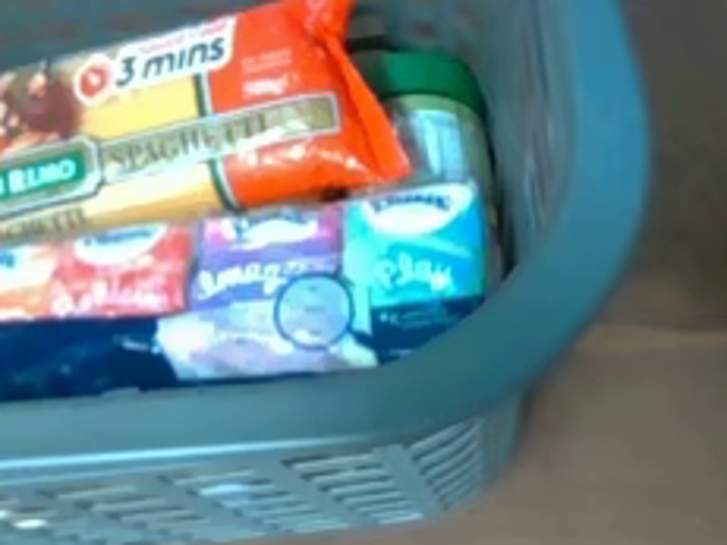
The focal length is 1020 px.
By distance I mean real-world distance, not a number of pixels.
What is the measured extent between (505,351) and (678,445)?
294 millimetres

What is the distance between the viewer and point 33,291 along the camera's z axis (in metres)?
0.386

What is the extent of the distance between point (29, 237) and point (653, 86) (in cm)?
32.1

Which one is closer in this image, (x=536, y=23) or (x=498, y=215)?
(x=536, y=23)

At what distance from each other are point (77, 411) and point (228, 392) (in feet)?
0.103

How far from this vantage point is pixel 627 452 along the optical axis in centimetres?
46.3

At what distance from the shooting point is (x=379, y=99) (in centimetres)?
45.4

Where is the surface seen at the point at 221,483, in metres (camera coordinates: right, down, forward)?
(-0.042, 0.065, 0.316)

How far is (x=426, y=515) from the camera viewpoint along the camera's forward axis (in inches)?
17.70

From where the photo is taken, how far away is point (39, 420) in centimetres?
21.5

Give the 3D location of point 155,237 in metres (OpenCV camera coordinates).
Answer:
(-0.072, -0.011, 0.380)

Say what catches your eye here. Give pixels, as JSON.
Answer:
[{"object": "container", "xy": [127, 486]}]

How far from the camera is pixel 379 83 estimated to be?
0.458 meters

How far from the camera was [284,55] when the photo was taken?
429 millimetres

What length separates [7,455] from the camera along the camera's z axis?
213mm

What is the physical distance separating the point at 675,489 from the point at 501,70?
0.665 ft
